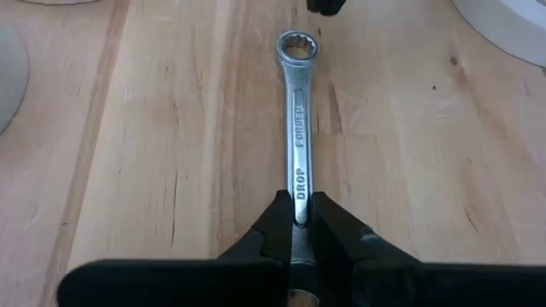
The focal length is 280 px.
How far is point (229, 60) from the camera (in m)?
0.101
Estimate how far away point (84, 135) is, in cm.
8.8
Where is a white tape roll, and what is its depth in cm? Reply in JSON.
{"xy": [508, 20], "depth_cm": 12.1}
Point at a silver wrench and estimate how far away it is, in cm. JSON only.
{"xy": [299, 66], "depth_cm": 10.0}
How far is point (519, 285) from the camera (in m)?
0.035
